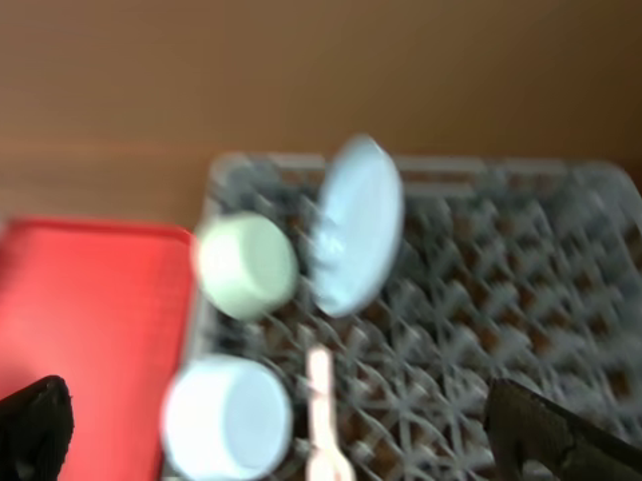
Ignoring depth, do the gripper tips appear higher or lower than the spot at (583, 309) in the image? lower
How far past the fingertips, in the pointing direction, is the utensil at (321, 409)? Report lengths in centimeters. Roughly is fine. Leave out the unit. 25
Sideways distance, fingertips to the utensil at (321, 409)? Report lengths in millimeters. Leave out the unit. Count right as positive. 41
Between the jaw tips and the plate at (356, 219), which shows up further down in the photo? the jaw tips
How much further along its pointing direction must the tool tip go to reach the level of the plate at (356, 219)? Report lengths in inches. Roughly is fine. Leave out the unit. 14
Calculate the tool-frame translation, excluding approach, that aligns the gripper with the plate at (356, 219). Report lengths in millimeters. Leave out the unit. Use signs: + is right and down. [81, 102]
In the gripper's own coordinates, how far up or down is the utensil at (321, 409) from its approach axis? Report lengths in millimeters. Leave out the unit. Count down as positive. 257
